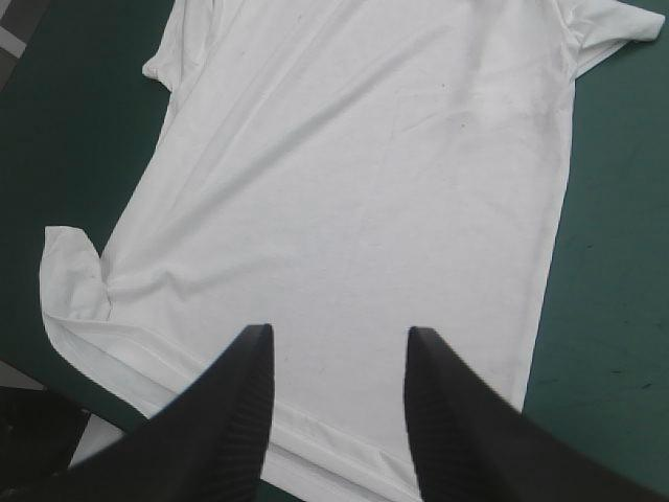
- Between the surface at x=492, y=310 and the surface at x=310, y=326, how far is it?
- About 15.3 cm
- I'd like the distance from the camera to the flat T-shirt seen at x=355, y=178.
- About 47.6 cm
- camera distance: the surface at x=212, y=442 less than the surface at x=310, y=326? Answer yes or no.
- Yes
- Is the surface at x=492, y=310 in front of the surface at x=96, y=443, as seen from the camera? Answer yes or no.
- Yes
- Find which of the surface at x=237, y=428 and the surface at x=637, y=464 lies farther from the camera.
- The surface at x=637, y=464
